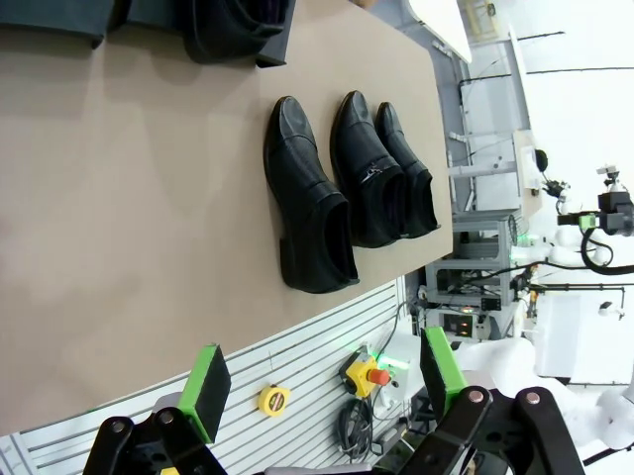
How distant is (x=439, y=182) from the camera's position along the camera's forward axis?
3.043ft

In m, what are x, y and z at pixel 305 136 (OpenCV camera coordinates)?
(-0.018, -0.149, 0.486)

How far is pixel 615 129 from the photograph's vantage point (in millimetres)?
2819

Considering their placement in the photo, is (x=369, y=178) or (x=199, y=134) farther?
(x=369, y=178)

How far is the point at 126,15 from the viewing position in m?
0.259

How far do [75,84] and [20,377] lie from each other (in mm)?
293

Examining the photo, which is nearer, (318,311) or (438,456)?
(438,456)

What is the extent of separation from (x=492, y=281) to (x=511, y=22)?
329.0 cm

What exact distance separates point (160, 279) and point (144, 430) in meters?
0.289

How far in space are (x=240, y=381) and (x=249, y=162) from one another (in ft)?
1.275

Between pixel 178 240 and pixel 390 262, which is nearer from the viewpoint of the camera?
pixel 178 240

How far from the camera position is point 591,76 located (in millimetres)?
2903

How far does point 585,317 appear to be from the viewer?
293.2 cm

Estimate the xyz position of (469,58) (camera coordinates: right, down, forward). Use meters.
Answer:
(0.624, -0.768, 1.272)

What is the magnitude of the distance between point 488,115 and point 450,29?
10.139 feet

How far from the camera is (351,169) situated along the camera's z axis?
0.565 meters

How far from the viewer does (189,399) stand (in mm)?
113

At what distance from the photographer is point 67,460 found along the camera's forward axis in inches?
14.03

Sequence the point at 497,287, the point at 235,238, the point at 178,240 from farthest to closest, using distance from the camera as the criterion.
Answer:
the point at 497,287 > the point at 235,238 > the point at 178,240

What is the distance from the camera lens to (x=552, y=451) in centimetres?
6.6

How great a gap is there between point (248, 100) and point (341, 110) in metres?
0.191

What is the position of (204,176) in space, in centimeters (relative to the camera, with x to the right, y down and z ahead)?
(-13.5, -7.9, 40.6)

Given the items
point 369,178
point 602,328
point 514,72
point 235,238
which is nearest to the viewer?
point 235,238
